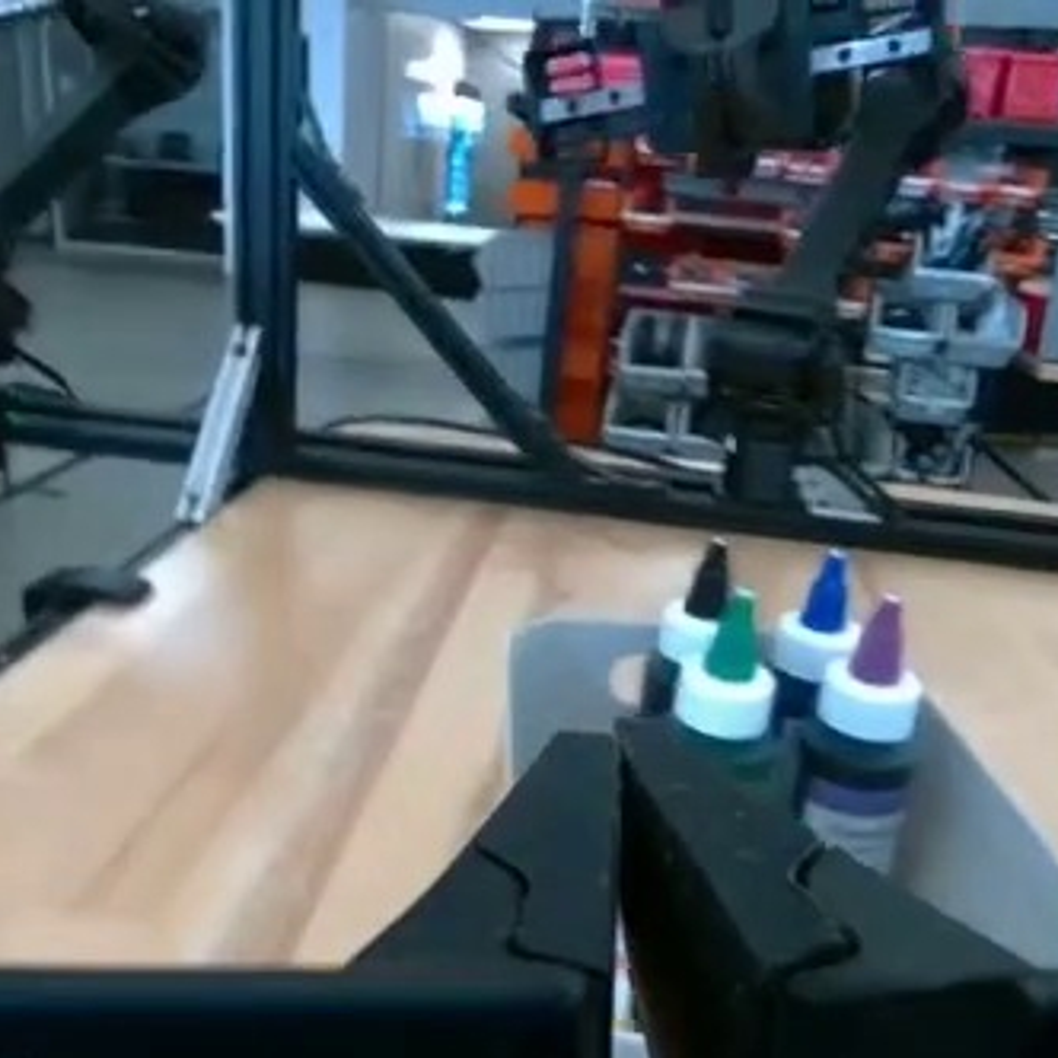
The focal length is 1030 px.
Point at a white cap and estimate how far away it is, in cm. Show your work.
Location: (721, 712)
Endpoints: (677, 690), (773, 709)
Size in pixels = sqrt((773 - 677)**2 + (709 - 690)**2) = 98 px
Physical size ~ 2.8 cm
Depth = focal length * physical size / size in pixels = 1030 * 2.8 / 98 = 29.4 cm
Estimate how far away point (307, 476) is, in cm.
75.8
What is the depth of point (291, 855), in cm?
36.4
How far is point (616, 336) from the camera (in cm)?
242.4
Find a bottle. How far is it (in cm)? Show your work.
Location: (858, 737)
Endpoints: (798, 723), (912, 737)
Size in pixels = sqrt((912 - 798)**2 + (737 - 723)**2) = 115 px
Physical size ~ 3.3 cm
Depth = focal length * physical size / size in pixels = 1030 * 3.3 / 115 = 29.6 cm
